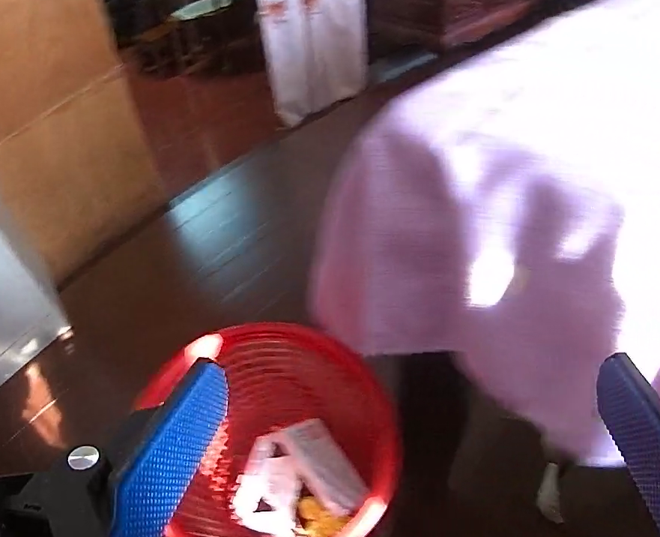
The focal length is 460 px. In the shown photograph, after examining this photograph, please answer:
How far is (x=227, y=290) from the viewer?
123.7 centimetres

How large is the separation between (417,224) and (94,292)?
1.327 m

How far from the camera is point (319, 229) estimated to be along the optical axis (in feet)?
4.415

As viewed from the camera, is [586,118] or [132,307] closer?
[586,118]

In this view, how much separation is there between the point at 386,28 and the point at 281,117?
0.576 metres

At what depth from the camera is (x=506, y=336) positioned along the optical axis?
0.190 m

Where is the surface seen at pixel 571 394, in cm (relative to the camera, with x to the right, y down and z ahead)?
(9.8, 5.5, 16.8)

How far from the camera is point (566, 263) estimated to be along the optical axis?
6.57 inches

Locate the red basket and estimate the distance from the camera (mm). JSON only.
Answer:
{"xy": [370, 403], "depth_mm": 348}

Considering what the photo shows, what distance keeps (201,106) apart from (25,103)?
1.226 m

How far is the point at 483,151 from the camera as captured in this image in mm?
192

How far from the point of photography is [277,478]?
16.55 inches

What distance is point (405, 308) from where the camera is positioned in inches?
9.17

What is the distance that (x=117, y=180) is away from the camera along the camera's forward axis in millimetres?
1429

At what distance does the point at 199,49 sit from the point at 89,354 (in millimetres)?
2253

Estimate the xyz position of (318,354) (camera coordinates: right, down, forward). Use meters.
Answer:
(-0.011, 0.070, 0.373)

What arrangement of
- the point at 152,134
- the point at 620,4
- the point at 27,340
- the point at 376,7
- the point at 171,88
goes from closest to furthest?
1. the point at 620,4
2. the point at 27,340
3. the point at 376,7
4. the point at 152,134
5. the point at 171,88

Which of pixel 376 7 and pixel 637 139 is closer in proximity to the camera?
pixel 637 139
